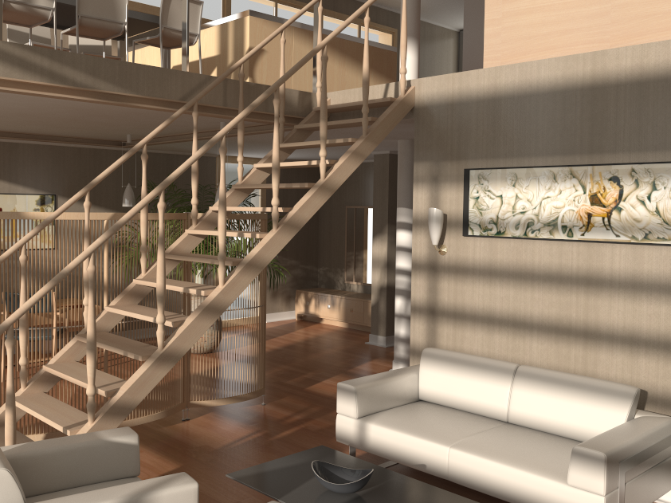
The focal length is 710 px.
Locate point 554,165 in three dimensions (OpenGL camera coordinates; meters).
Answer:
(1.43, 0.56, -4.66)

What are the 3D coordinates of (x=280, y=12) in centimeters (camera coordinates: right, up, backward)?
(-81, 351, -1026)

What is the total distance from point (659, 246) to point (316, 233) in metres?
7.20

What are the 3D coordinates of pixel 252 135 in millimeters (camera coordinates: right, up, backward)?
(-818, 1143, -6893)

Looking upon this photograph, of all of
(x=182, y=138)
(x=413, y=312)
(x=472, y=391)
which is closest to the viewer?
(x=472, y=391)

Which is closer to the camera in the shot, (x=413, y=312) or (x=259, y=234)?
(x=259, y=234)

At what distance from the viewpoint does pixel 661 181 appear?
418 cm

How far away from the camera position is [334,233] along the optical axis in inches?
427

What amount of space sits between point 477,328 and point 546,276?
2.18 feet

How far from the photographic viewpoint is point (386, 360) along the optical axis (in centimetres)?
795

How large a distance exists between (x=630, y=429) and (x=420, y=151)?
2.56 m

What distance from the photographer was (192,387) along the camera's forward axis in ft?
21.6

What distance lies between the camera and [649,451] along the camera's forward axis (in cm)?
369

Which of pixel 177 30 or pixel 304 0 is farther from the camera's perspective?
pixel 304 0

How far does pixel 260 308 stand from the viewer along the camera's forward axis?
233 inches

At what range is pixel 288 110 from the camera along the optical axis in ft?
19.5

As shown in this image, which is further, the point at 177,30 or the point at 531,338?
the point at 177,30

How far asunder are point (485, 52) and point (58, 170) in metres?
5.21

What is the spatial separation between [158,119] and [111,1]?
1.08 metres

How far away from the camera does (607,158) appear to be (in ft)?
14.5

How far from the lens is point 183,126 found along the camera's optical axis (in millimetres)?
6881

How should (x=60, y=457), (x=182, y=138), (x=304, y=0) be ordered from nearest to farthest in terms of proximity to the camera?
(x=60, y=457) → (x=182, y=138) → (x=304, y=0)

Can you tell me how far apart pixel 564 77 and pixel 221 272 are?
2.52 metres
